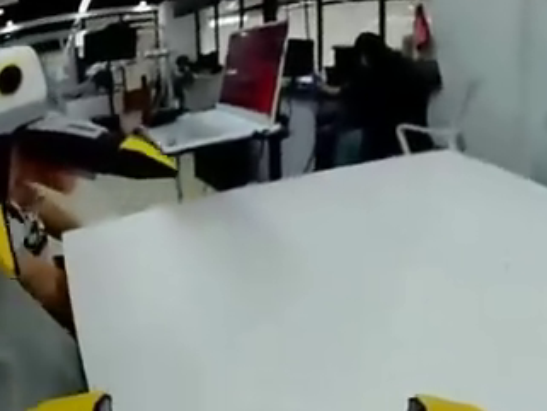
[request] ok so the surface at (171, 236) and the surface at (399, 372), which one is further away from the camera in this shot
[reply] The surface at (171, 236).
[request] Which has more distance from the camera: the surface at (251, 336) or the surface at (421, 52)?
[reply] The surface at (421, 52).
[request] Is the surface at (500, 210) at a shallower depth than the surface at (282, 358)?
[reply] Nope.
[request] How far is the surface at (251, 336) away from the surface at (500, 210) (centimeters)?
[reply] 64 cm.
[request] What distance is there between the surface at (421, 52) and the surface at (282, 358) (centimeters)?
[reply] 242 cm.
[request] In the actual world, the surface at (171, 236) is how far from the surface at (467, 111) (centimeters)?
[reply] 204 cm.
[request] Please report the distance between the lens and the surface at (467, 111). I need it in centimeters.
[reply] 194 cm.
